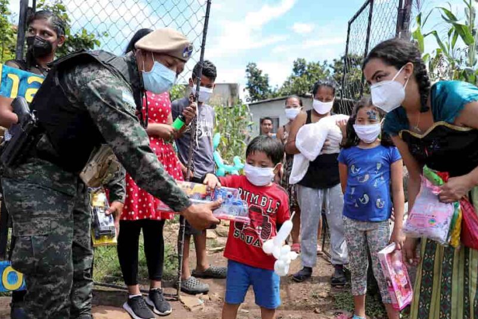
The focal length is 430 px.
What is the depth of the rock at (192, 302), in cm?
357.0
